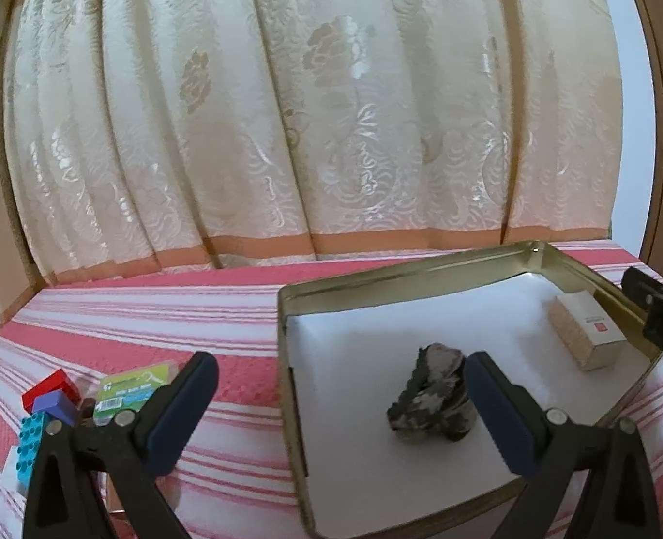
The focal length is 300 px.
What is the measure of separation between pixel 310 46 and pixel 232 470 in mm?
403

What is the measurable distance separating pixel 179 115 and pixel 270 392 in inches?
14.72

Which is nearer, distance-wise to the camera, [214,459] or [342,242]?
[214,459]

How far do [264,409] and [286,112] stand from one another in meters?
0.320

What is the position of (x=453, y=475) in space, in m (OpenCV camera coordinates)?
(0.068, 0.117, 0.127)

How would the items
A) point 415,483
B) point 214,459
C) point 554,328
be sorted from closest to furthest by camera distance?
1. point 415,483
2. point 214,459
3. point 554,328

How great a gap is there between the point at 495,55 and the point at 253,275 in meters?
0.421

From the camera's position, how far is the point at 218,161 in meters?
0.344

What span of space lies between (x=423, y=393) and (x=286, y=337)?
12.9cm

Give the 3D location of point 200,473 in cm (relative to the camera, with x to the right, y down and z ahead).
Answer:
(-8.5, 13.0, 14.3)

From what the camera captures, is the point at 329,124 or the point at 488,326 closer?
the point at 488,326

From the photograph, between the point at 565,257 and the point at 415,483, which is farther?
the point at 565,257

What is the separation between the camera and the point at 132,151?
11.91 inches

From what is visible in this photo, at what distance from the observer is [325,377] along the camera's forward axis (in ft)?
0.684

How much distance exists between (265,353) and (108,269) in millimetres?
386

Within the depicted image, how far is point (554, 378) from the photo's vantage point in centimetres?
16.4

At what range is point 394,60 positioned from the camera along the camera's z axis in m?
0.266

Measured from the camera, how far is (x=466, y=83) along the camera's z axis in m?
0.275

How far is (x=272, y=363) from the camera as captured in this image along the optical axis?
236 millimetres

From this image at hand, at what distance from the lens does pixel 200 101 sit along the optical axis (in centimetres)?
30.7

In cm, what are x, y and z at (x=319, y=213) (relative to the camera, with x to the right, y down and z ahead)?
(-1.5, -7.2, 37.7)

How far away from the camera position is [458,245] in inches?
15.21

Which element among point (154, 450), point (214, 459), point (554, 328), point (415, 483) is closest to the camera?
point (154, 450)
